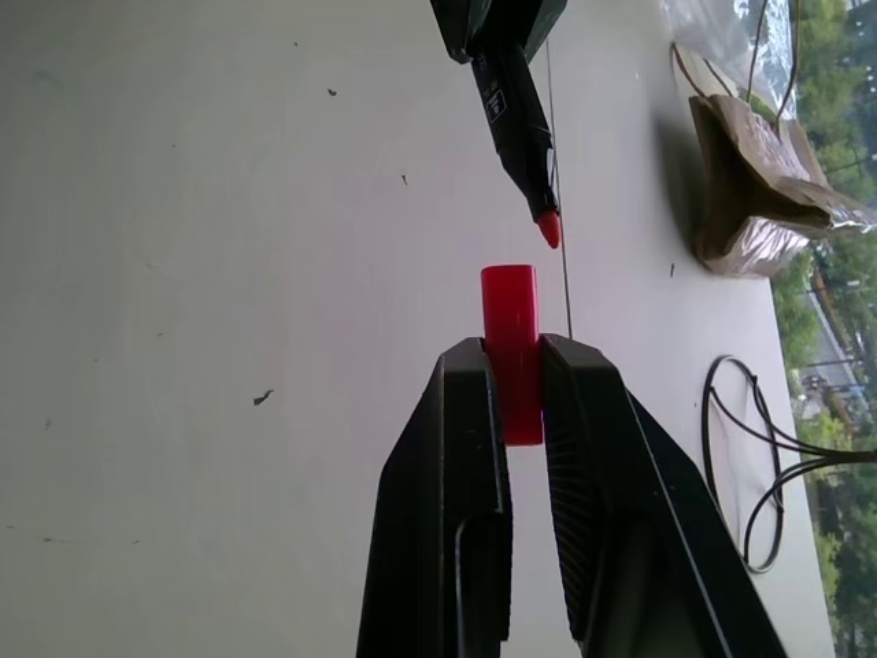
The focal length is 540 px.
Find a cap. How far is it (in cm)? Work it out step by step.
Position in the image: (509, 307)
Edge pixels: (507, 265), (519, 446)
Span in the image = sqrt((519 - 507)^2 + (446 - 265)^2) = 181 px
Real span: about 3.4 cm
Depth = focal length * real span / span in the image = 540 * 3.4 / 181 = 10.1 cm
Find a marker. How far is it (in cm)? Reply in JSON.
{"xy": [514, 117], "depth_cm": 12.2}
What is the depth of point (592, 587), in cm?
6.5
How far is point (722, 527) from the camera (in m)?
0.061
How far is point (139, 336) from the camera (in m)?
0.142
